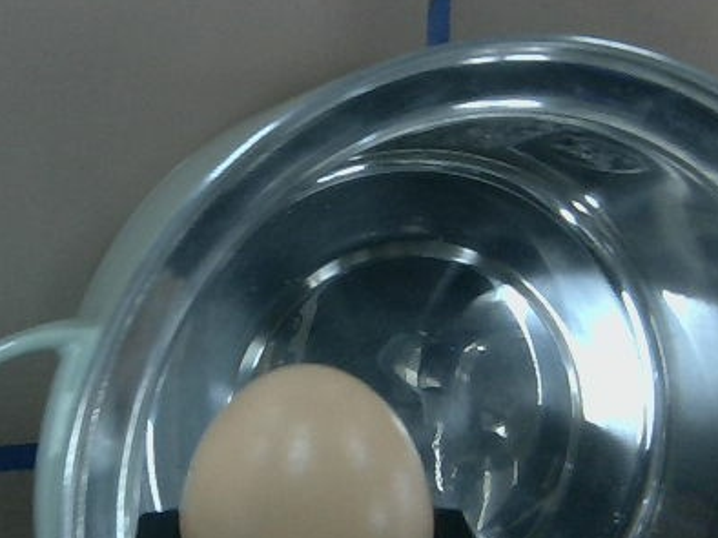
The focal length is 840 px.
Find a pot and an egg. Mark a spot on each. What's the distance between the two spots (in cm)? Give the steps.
Pot: at (547, 237), depth ≈ 30.2 cm
Egg: at (305, 498), depth ≈ 13.4 cm
Offset across the image ≈ 11.0 cm
Depth offset = 30.2 - 13.4 = 16.8 cm
Total distance = √(offset across the image² + depth offset²) = √(11.0² + 16.8²) = 20.1 cm
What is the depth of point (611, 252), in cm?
29.1
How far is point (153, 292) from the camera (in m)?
0.202
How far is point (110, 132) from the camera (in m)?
0.326
